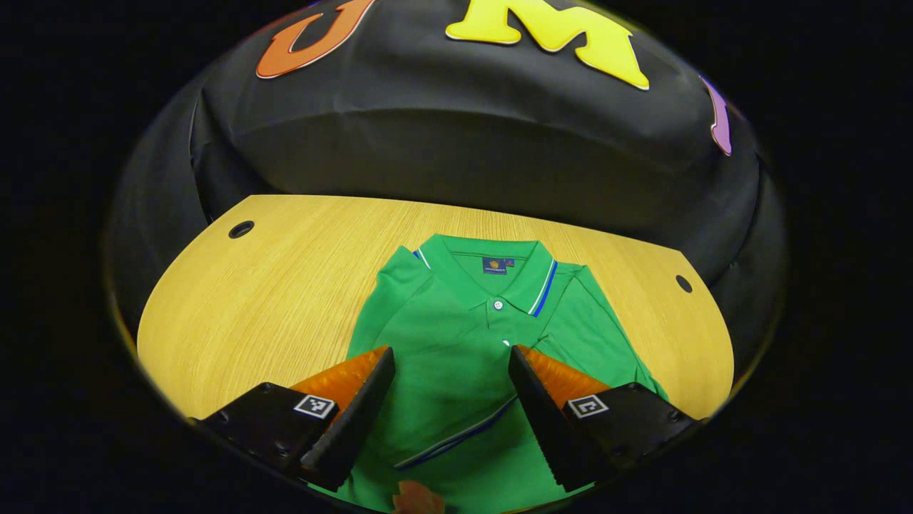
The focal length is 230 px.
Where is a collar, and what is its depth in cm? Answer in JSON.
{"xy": [524, 293], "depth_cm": 21.9}
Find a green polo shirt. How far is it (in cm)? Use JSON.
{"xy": [473, 297], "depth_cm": 21.1}
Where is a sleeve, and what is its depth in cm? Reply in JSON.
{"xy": [404, 273], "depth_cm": 21.8}
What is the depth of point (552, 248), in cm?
29.8
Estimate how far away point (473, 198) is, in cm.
36.3
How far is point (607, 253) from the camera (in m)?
0.31
